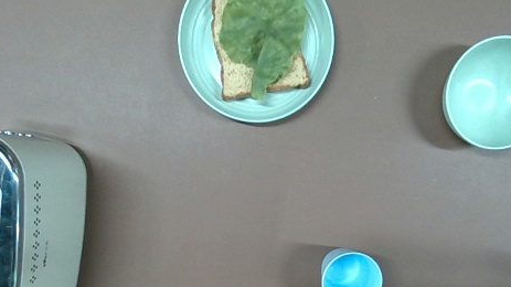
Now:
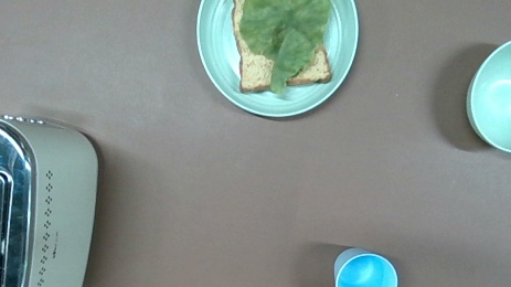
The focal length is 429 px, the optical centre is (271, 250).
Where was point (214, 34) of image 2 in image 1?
[195, 45]
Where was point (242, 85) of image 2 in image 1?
[224, 93]
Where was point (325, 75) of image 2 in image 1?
[304, 81]
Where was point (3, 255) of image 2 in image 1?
out of view
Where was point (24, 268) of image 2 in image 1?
[15, 277]
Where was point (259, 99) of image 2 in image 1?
[241, 106]
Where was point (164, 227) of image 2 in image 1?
[154, 234]
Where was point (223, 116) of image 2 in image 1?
[207, 124]
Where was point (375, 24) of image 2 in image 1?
[351, 30]
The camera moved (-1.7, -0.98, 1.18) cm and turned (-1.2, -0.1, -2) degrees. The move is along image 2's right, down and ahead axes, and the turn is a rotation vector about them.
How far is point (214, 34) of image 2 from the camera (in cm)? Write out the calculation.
Same point in image 1: (195, 45)
Lens distortion: small
With the camera's turn undone = (195, 45) rotated by (1.2, 0.1, 2) degrees = (202, 31)
Disparity in x = 202 - 214 = -12 px
Pixels from centre = 202 - 271 = -69 px
Depth = (focal length * move right - pixels from centre * move ahead) / disparity = (429 * (-1.7) - (-69) * 1.18) / (-12) = (-729.3 - (-81.42)) / (-12) = -647.88 / (-12) = 54.0 cm
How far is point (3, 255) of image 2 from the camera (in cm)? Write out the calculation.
Same point in image 1: out of view, so can't triangulate
Depth ≈ 43.1 cm
